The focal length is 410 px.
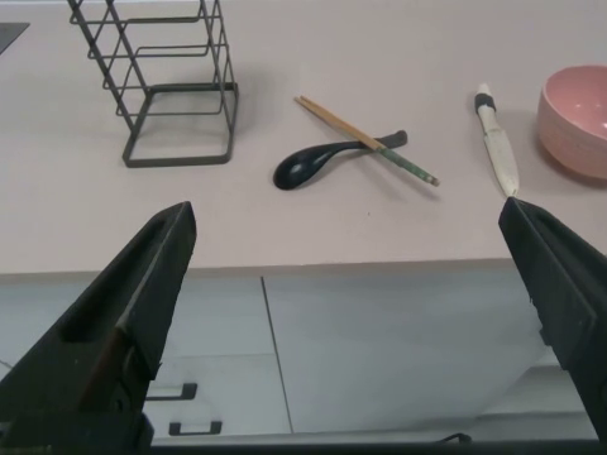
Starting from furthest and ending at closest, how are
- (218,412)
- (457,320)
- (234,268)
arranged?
(218,412) → (457,320) → (234,268)

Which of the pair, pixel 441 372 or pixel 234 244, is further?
pixel 441 372

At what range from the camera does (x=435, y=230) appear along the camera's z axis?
39.3cm

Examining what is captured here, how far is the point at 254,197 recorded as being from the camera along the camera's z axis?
16.69 inches

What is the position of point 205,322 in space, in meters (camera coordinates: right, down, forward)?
(-0.112, 0.110, 0.477)

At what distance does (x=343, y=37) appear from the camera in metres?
0.686

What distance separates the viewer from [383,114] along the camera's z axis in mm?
529

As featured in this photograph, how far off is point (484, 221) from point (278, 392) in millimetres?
459

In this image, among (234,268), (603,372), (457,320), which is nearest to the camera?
(603,372)

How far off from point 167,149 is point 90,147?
92mm

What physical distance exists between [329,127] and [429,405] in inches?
22.99

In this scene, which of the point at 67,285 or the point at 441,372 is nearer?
the point at 67,285

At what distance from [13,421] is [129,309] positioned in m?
0.027

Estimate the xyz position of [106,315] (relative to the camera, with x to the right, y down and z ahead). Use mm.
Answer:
(-40, 18, 86)

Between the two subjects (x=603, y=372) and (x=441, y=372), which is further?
(x=441, y=372)

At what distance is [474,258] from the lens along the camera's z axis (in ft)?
1.216

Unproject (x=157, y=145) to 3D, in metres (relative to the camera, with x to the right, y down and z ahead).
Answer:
(-0.166, -0.093, 0.480)

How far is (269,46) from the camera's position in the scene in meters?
0.660

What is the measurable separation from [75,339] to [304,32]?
28.02 inches

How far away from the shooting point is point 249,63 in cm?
62.0

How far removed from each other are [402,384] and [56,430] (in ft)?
2.265

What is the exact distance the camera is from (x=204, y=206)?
41.6 cm

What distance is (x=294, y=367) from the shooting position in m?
0.595
